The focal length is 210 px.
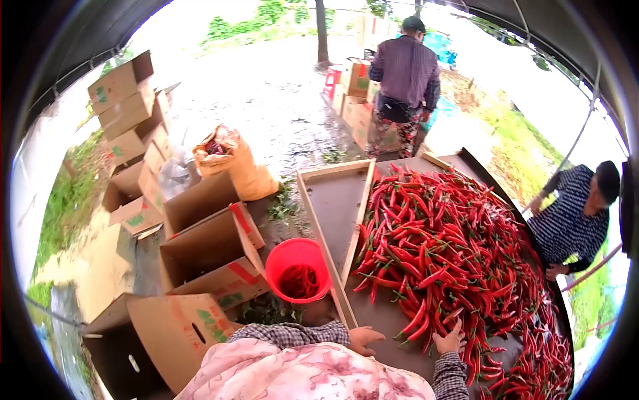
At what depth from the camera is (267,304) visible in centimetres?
113.7

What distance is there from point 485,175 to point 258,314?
1694 millimetres

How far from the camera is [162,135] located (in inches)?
58.67

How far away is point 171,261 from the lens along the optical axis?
3.014ft

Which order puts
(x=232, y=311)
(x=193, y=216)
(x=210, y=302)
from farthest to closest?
(x=232, y=311)
(x=193, y=216)
(x=210, y=302)

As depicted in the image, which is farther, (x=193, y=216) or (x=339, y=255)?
(x=193, y=216)

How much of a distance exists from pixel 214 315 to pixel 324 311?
2.453ft

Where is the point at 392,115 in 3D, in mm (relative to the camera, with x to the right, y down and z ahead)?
(460, -606, 1205)

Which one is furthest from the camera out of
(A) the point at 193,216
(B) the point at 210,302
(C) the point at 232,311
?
(C) the point at 232,311

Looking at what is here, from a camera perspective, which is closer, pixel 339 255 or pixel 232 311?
pixel 339 255

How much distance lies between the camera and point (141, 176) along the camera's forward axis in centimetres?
105.4

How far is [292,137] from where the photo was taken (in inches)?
83.28

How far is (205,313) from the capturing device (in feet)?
1.91

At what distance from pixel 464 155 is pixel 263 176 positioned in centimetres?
142.1

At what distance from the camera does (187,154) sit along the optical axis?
114.2 centimetres

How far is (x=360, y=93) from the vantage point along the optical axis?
1.81 m

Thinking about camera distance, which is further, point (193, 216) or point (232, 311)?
point (232, 311)

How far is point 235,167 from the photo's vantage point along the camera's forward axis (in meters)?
1.18

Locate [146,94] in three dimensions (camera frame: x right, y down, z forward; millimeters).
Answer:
(-1388, -883, 960)

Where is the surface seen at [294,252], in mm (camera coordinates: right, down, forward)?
(-178, 280, 1243)

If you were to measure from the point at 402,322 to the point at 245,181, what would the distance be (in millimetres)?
1186

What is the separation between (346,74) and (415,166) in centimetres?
143.9

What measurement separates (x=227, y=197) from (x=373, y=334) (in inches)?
37.06
